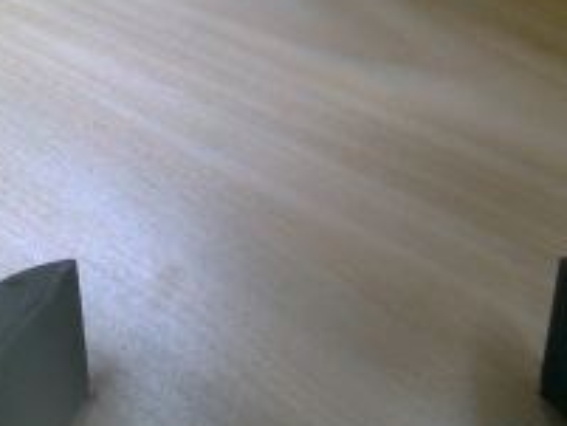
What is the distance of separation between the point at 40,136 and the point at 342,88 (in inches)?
2.62

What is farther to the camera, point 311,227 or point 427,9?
point 427,9

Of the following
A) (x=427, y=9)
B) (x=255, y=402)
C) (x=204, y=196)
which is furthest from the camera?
(x=427, y=9)

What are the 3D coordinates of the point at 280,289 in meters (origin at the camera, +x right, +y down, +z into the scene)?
(-0.001, 0.014, 0.113)

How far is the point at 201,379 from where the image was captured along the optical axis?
103 millimetres

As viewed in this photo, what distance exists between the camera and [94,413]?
9.9 centimetres

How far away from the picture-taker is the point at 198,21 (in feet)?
0.494

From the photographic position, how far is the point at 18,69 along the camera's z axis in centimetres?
14.0

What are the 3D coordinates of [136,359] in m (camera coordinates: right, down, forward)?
(-0.026, 0.026, 0.104)

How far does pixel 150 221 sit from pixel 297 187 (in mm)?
30

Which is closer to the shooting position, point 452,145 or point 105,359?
point 105,359

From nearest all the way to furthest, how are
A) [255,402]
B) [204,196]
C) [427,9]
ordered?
[255,402] < [204,196] < [427,9]

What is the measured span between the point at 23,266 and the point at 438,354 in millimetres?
78

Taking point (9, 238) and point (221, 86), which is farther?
point (221, 86)

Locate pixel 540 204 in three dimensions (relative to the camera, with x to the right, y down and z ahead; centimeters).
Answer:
(5.1, -0.2, 12.5)

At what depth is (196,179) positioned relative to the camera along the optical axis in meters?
0.126

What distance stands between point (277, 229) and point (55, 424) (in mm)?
56

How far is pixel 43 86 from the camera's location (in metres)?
0.138

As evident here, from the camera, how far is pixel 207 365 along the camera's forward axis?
10.4cm

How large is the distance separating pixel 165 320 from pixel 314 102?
5.9cm

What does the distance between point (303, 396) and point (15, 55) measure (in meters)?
0.103

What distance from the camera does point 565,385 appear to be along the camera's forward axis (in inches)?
3.48

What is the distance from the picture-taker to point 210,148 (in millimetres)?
130
